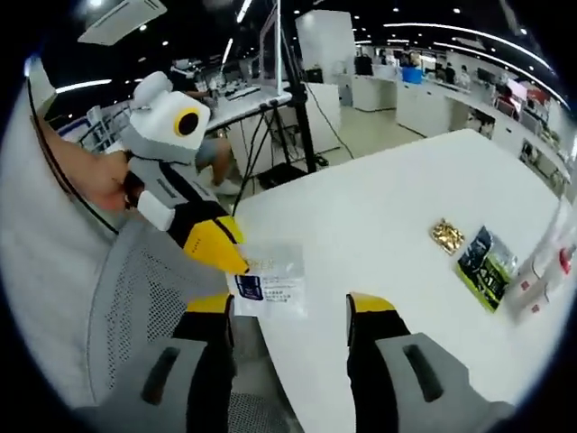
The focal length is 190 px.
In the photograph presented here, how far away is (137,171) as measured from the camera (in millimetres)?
113

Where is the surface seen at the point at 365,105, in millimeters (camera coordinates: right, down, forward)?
(1446, -2039, 3037)

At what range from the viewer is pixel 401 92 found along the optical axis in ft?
6.700

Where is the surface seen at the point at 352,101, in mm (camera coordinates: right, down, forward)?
(1319, -2362, 3412)

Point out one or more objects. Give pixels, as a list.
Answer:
- grey mesh chair (126, 298)
- clear plastic packet (270, 281)

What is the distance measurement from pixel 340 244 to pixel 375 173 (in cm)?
22.2

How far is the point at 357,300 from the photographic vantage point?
91mm

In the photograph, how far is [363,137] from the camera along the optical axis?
2253 mm

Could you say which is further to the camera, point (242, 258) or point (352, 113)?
point (352, 113)

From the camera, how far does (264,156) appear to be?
1.840 meters

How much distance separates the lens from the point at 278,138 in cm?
176.0

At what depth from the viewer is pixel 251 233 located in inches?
13.66

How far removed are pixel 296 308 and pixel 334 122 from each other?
207.3 cm

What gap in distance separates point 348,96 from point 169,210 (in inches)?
170.69

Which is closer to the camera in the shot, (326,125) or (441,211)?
(441,211)

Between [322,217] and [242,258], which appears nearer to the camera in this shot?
[242,258]

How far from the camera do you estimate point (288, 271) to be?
12.3 cm

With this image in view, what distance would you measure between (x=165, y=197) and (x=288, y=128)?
216.2 cm
